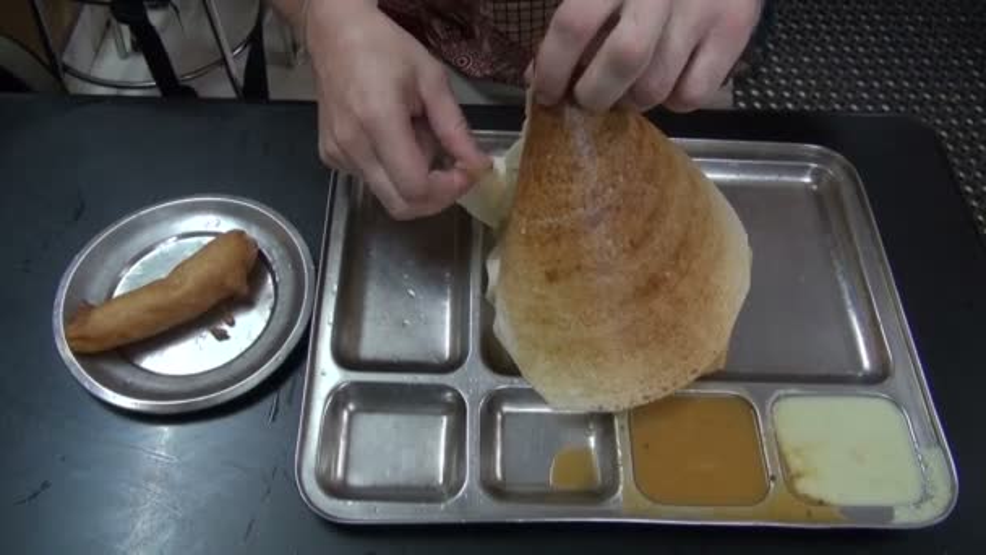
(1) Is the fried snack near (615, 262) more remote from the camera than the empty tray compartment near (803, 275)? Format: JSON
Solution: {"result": false}
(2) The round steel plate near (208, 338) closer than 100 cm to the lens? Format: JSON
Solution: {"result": true}
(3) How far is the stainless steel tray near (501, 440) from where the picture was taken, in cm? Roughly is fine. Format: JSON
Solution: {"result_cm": 60}
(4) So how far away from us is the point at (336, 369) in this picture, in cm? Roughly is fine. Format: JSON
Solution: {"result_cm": 59}
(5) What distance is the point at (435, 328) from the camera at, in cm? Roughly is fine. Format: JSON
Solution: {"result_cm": 64}
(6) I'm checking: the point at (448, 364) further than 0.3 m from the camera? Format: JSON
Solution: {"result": true}
